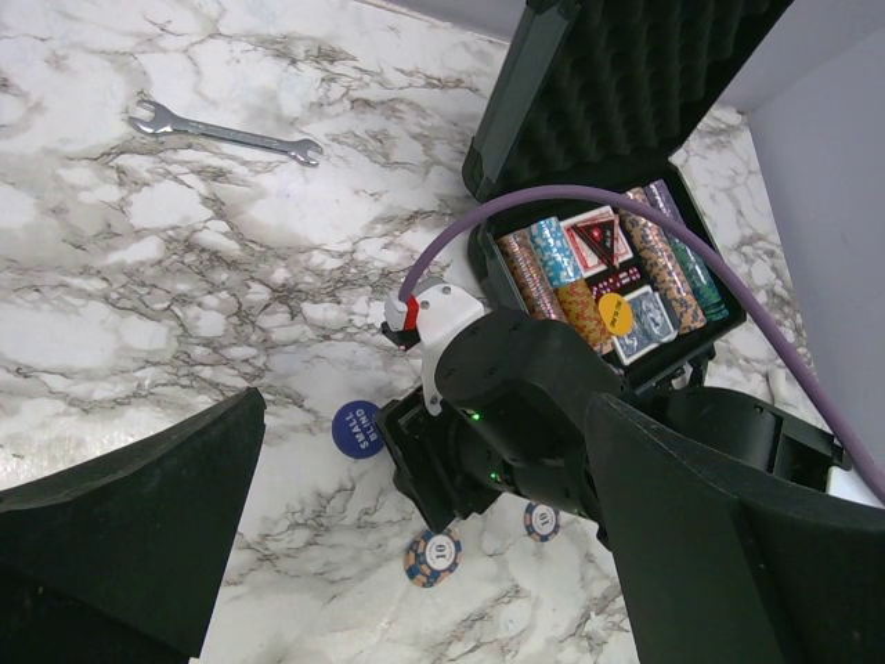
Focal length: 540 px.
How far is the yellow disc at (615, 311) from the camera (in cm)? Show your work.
Actual size ≈ 4.7 cm
Edge pixels: (608, 293), (626, 334)
Apparent size = √((626 − 608)² + (334 − 293)²) = 45 px
Depth = focal length × actual size ÷ apparent size = 540 × 4.7 ÷ 45 = 56.4 cm
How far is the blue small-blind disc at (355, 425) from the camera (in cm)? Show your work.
Actual size ≈ 4.6 cm
Edge pixels: (352, 401), (360, 458)
Apparent size = √((360 − 352)² + (458 − 401)²) = 58 px
Depth = focal length × actual size ÷ apparent size = 540 × 4.6 ÷ 58 = 42.8 cm
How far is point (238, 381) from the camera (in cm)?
41.1
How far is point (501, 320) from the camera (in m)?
0.267
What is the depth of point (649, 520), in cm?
10.6
